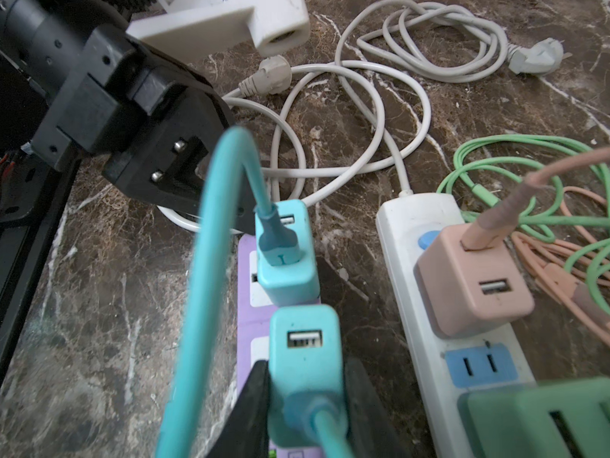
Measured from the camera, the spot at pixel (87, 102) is 109 millimetres away.
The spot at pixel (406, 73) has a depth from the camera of 290 millimetres.
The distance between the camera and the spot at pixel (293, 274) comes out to 109 millimetres.
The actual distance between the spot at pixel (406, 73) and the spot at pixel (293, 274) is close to 284 millimetres.
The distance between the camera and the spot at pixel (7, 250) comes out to 208 millimetres.
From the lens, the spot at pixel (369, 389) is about 76 millimetres away.
